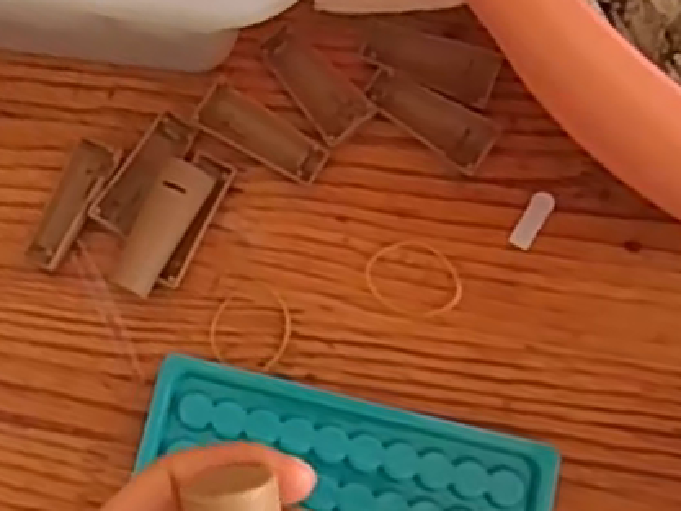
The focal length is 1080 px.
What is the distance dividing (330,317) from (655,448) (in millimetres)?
115

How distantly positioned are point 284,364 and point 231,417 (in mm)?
29

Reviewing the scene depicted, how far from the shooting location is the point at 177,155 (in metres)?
0.388

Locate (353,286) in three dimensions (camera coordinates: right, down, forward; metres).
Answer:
(0.004, 0.011, 0.387)

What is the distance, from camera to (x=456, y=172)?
0.396 meters

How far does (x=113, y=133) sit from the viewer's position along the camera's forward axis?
1.277 ft

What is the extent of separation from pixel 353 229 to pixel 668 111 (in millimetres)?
153

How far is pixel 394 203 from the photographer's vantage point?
39.5 cm

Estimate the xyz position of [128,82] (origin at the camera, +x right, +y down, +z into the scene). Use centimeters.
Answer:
(-8.1, -6.6, 39.9)

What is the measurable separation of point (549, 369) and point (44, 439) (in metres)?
0.175

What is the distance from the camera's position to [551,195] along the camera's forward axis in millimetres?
399

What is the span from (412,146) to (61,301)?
0.138 meters

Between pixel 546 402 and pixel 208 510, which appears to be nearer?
pixel 208 510

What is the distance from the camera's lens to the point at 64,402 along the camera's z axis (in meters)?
0.370

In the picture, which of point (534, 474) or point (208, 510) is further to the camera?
point (534, 474)

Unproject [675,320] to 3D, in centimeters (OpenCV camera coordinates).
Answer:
(11.3, 2.1, 39.0)

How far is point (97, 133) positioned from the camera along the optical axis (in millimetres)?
389

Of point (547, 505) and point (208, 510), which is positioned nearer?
point (208, 510)

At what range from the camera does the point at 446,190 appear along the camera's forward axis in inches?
15.63

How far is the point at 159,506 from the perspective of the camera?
0.254 meters

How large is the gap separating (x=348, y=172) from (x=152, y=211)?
73 millimetres
